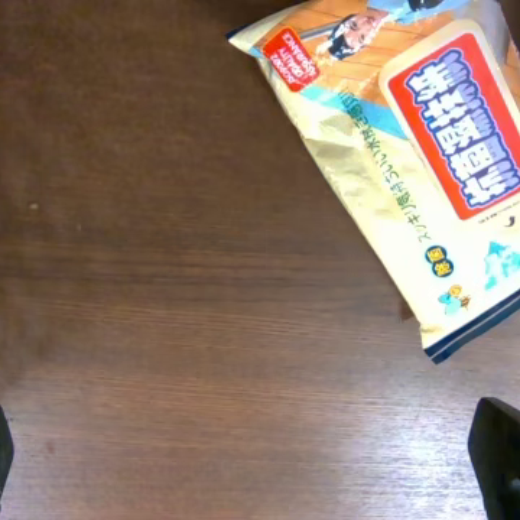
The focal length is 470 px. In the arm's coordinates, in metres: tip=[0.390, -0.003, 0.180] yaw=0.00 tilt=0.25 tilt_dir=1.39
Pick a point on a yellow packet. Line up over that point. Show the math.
Yellow packet: pixel (397, 77)
Where the gripper would land: (228, 251)
Offset right in the picture ≈ 0.083 m
Offset up in the picture ≈ 0.095 m
Picture right, in the arm's axes = (cos(yaw), sin(yaw)) = (cos(0.00), sin(0.00)) = (1.000, 0.000)
Picture up, in the arm's axes = (-sin(yaw), cos(yaw)) = (0.000, 1.000)
Move = offset right × picture right + offset up × picture up = 0.083 × (1.000, 0.000) + 0.095 × (0.000, 1.000) = (0.083, 0.095) m
Target = tip + move = (0.390, -0.003) + (0.083, 0.095) = (0.473, 0.092) m
Distance to move = √(0.083² + 0.095²) = 0.126 m
Already lined up (within 0.02 m)? 0.126 ≥ 0.02, so no
